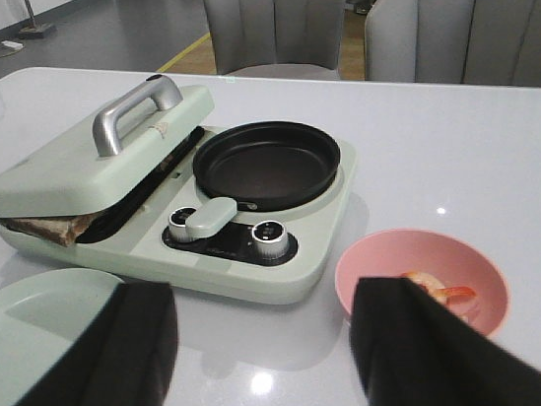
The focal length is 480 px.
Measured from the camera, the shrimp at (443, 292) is 16.7in away.
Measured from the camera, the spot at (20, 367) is 16.7in away.
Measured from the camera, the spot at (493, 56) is 46.9in away.
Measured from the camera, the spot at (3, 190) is 18.5in away.
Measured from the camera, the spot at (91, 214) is 18.7in away.
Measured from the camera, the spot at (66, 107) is 34.8in away.
